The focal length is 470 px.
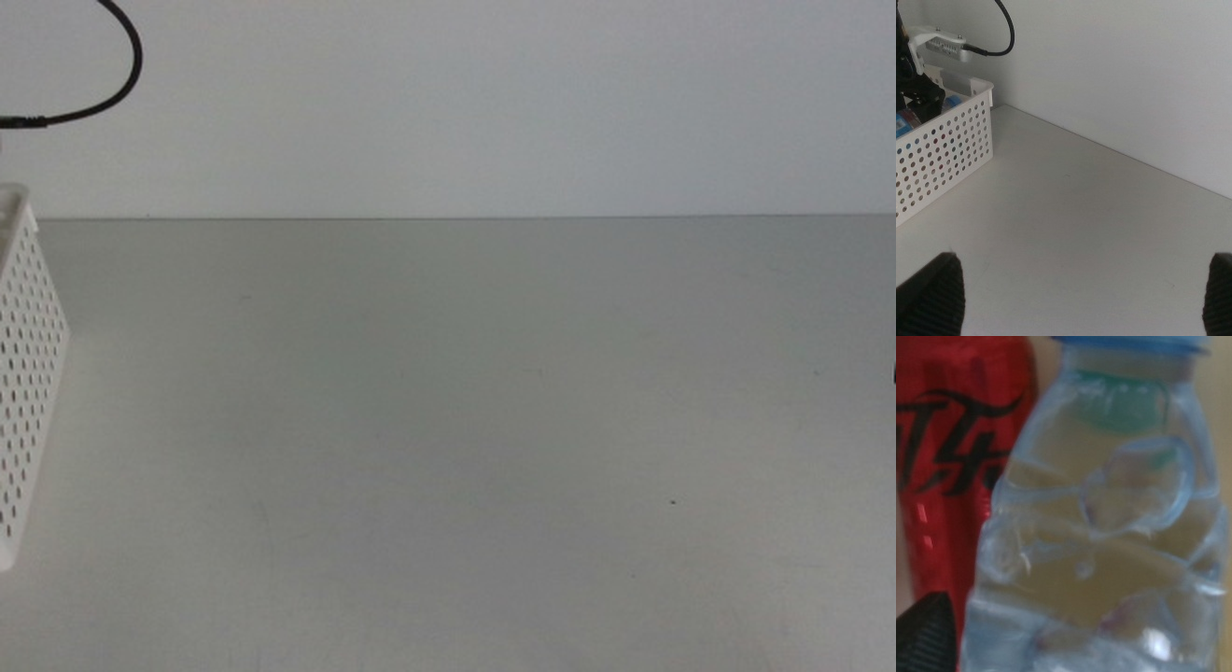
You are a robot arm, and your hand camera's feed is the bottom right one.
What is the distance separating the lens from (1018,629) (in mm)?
184

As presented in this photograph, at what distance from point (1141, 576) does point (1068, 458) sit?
0.061 m

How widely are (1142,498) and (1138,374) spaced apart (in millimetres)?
57

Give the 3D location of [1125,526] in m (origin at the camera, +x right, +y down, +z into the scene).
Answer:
(0.026, 0.010, 0.203)

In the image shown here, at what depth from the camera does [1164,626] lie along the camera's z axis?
193 mm

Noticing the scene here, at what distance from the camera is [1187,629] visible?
0.202 meters

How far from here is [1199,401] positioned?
215 millimetres

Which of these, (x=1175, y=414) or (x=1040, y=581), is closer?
(x=1040, y=581)

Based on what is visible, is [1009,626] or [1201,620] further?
[1201,620]

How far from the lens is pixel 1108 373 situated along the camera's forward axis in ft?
0.713

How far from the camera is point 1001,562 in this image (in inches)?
7.77

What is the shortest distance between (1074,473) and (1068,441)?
15mm

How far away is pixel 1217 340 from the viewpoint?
0.208 m

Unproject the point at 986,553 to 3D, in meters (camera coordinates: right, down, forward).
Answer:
(-0.032, 0.021, 0.201)

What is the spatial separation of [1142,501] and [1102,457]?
27mm

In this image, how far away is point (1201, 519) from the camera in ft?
0.698

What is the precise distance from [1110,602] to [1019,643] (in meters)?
0.039

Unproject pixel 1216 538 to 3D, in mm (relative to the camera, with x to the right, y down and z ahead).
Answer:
(70, 16, 215)

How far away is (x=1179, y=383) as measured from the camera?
0.213m

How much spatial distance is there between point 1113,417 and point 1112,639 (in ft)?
0.318

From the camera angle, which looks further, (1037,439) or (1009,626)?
(1037,439)
